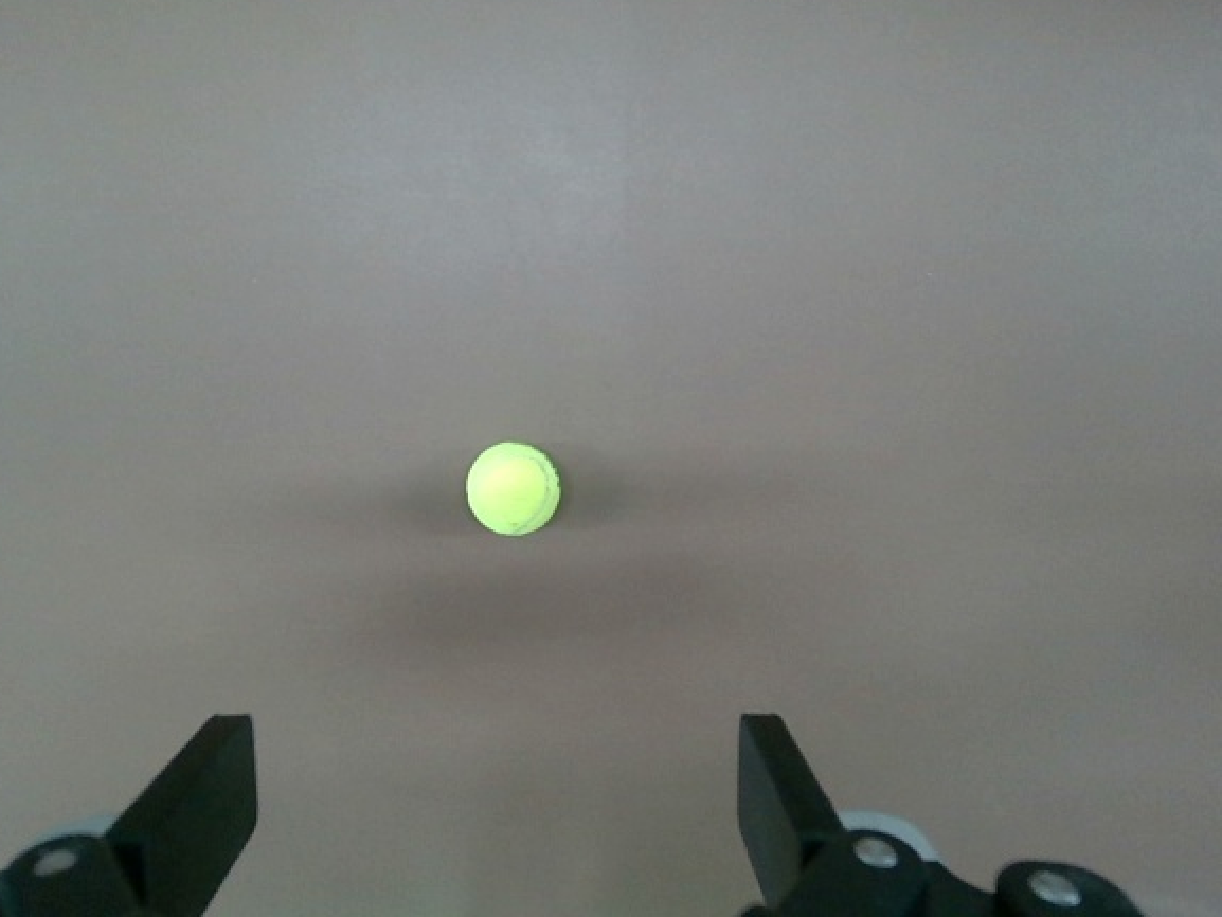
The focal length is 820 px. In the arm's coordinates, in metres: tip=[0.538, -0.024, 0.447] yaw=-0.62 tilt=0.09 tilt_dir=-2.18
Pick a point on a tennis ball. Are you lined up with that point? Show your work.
Tennis ball: at (513, 488)
Going straight down, the gripper lands at: (536, 394)
Gap right in the image ≈ -0.016 m
Gap up in the image ≈ -0.057 m
Image right, in the arm's axes = (cos(yaw), sin(yaw)) = (cos(-0.62), sin(-0.62)) = (0.814, -0.581)
Image up, in the arm's axes = (-sin(yaw), cos(yaw)) = (0.581, 0.814)
Move = gap right * image right + gap up * image up = -0.016 * (0.814, -0.581) + (-0.057) * (0.581, 0.814) = (-0.046, -0.037) m
Target = tip + move = (0.538, -0.024) + (-0.046, -0.037) = (0.492, -0.061) m
Distance to move = sqrt((-0.046)^2 + (-0.037)^2) = 0.059 m
Lined up (within 0.02 m)? 0.059 >= 0.02, so no
